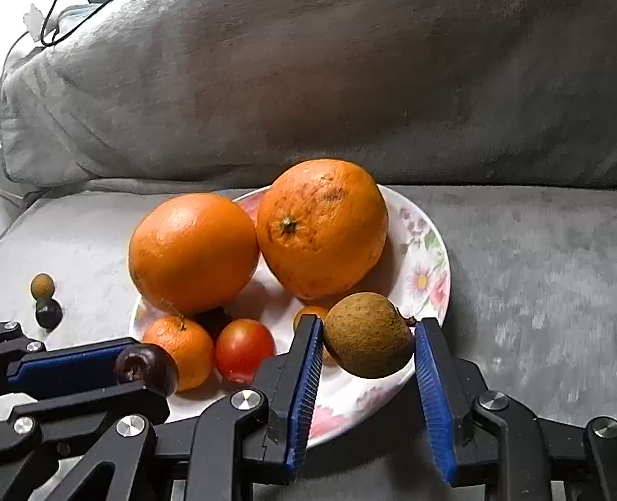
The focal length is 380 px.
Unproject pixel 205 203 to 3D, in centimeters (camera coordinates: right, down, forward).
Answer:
(-5.4, -2.4, 19.3)

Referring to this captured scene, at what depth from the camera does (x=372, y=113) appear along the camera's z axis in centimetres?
24.0

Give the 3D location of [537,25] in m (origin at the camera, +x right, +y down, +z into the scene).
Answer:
(0.124, -0.126, 0.158)

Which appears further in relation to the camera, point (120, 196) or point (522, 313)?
point (120, 196)

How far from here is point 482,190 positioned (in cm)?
24.1

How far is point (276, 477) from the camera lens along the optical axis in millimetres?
69

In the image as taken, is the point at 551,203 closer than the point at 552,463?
No

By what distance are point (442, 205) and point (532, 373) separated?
13.1 cm

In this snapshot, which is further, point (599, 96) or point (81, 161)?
point (81, 161)

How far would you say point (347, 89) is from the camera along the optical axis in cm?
23.1

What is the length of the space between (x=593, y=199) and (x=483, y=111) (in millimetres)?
96

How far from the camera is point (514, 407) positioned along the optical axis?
0.071m

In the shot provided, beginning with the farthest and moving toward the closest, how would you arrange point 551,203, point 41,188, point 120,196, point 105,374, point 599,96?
point 41,188, point 120,196, point 551,203, point 599,96, point 105,374

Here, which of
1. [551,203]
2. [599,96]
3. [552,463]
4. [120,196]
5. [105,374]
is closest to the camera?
[552,463]

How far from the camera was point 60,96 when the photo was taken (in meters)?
0.334

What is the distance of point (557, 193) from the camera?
0.706 ft

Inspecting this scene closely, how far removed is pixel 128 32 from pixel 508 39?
0.276 meters

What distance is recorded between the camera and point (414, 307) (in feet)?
0.558

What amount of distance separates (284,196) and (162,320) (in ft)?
0.282

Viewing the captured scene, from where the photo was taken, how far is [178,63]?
9.80 inches

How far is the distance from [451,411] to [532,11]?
0.207 meters

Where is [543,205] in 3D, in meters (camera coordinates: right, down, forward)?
(0.151, -0.028, 0.213)

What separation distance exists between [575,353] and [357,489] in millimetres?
117
